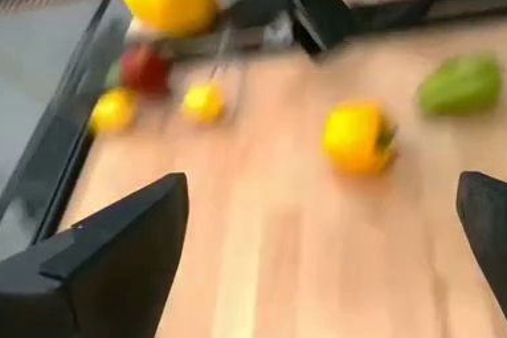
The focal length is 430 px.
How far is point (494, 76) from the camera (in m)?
0.512
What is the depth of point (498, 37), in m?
0.608
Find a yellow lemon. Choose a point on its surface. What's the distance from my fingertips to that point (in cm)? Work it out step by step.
Where the fingertips would meet: pixel (322, 200), depth ≈ 11.0 cm
Yellow lemon: pixel (113, 114), depth ≈ 64.6 cm
Ahead = object depth − fingertip depth = 64.6 − 11.0 = 53.6 cm
Right of the fingertips ≈ -26.6 cm
Down from the fingertips ≈ -3.5 cm
Total distance = √(ahead² + right² + down²) = √(53.6² + (-26.6)² + (-3.5)²) = 59.9 cm
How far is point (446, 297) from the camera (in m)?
0.422
